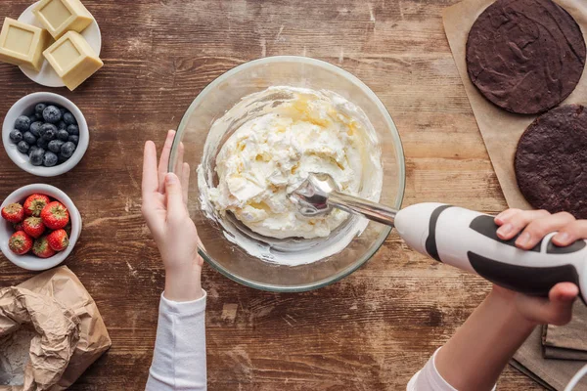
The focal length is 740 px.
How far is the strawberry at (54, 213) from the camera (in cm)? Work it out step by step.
Opposite edges: (40, 216), (69, 216)
Real span ≈ 3.5 cm
Span in pixels = 69 - 40 = 29 px
Distance = focal length · real span / span in pixels = 740 · 3.5 / 29 = 89.3 cm
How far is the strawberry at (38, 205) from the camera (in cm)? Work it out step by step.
Opposite edges: (24, 200), (51, 200)
Real span ≈ 3.1 cm
Span in pixels = 51 - 24 = 27 px
Distance = focal length · real span / span in pixels = 740 · 3.1 / 27 = 85.0 cm
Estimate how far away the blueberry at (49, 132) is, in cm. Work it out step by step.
Opposite edges: (39, 131), (57, 131)
Real span ≈ 2.1 cm
Span in pixels = 57 - 39 = 18 px
Distance = focal length · real span / span in pixels = 740 · 2.1 / 18 = 86.3 cm
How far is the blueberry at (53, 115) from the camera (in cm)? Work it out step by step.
Opposite edges: (42, 114), (62, 114)
Real span ≈ 2.3 cm
Span in pixels = 62 - 42 = 20 px
Distance = focal length · real span / span in pixels = 740 · 2.3 / 20 = 85.1 cm
